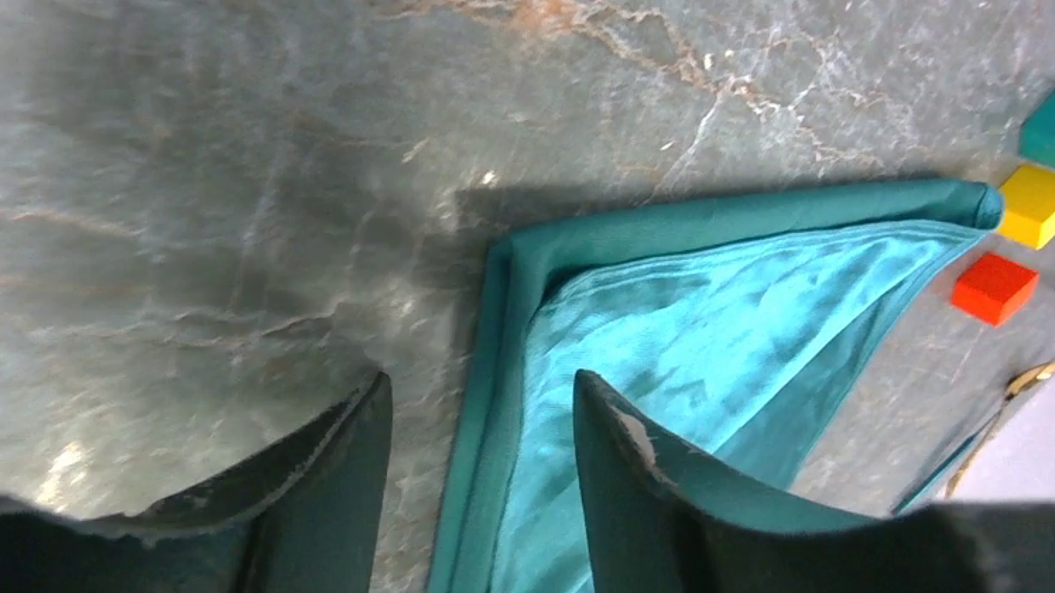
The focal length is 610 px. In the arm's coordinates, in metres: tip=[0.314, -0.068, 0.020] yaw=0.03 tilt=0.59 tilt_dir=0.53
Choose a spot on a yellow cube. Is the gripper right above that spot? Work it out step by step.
Yellow cube: pixel (1037, 189)
Spot straight below the gripper: (451, 352)
Gap right in the picture ~ 0.297 m
Gap up in the picture ~ -0.016 m (measured in the arm's xy plane; from this camera angle, the point appears above the landing spot)
Picture right, in the arm's axes = (cos(yaw), sin(yaw)) = (cos(0.03), sin(0.03)) = (1.000, 0.030)
Picture up, in the arm's axes = (-sin(yaw), cos(yaw)) = (-0.030, 1.000)
Move = gap right * picture right + gap up * picture up = 0.297 * (1.000, 0.030) + (-0.016) * (-0.030, 1.000) = (0.297, -0.007) m
Target = tip + move = (0.314, -0.068) + (0.297, -0.007) = (0.611, -0.075) m
Distance to move = sqrt(0.297**2 + (-0.007)**2) = 0.297 m
Lined up (within 0.02 m)? 0.297 >= 0.02, so no
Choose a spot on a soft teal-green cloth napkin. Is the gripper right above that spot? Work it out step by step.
Soft teal-green cloth napkin: pixel (725, 300)
Spot straight below the gripper: (451, 352)
Gap right in the picture ~ 0.103 m
Gap up in the picture ~ -0.017 m (measured in the arm's xy plane; from this camera angle, the point appears above the landing spot)
Picture right, in the arm's axes = (cos(yaw), sin(yaw)) = (cos(0.03), sin(0.03)) = (1.000, 0.030)
Picture up, in the arm's axes = (-sin(yaw), cos(yaw)) = (-0.030, 1.000)
Move = gap right * picture right + gap up * picture up = 0.103 * (1.000, 0.030) + (-0.017) * (-0.030, 1.000) = (0.104, -0.014) m
Target = tip + move = (0.314, -0.068) + (0.104, -0.014) = (0.418, -0.082) m
Distance to move = sqrt(0.104**2 + (-0.014)**2) = 0.105 m
Lined up (within 0.02 m)? 0.105 >= 0.02, so no
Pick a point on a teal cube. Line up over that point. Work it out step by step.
Teal cube: pixel (1048, 130)
Spot straight below the gripper: (451, 352)
Gap right in the picture ~ 0.283 m
Gap up in the picture ~ 0.013 m
Picture right, in the arm's axes = (cos(yaw), sin(yaw)) = (cos(0.03), sin(0.03)) = (1.000, 0.030)
Picture up, in the arm's axes = (-sin(yaw), cos(yaw)) = (-0.030, 1.000)
Move = gap right * picture right + gap up * picture up = 0.283 * (1.000, 0.030) + 0.013 * (-0.030, 1.000) = (0.283, 0.021) m
Target = tip + move = (0.314, -0.068) + (0.283, 0.021) = (0.597, -0.047) m
Distance to move = sqrt(0.283**2 + 0.021**2) = 0.284 m
Already lined up (within 0.02 m)? 0.284 >= 0.02, so no
